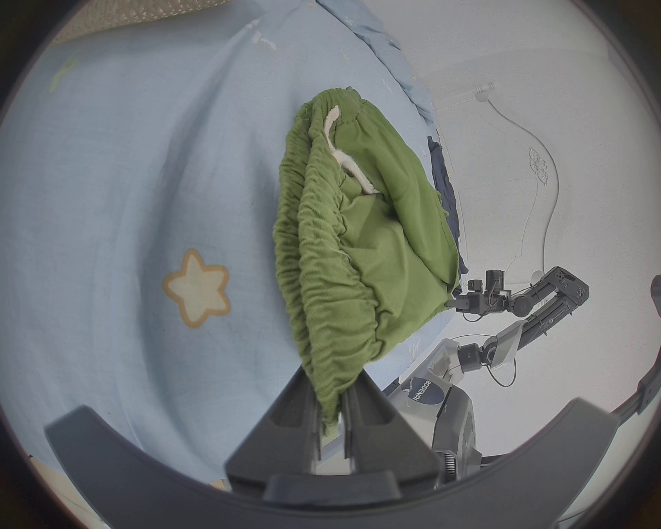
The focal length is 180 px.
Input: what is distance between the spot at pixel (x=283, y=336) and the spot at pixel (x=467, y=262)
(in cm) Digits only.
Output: 104
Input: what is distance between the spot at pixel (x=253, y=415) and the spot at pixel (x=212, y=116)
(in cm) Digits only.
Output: 19
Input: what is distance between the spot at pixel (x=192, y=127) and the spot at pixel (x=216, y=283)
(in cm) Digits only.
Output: 9
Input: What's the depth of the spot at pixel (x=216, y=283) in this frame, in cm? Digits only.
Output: 9
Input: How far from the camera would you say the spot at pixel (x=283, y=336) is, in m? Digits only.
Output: 0.11
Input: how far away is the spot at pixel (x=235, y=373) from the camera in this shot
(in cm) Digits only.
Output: 9
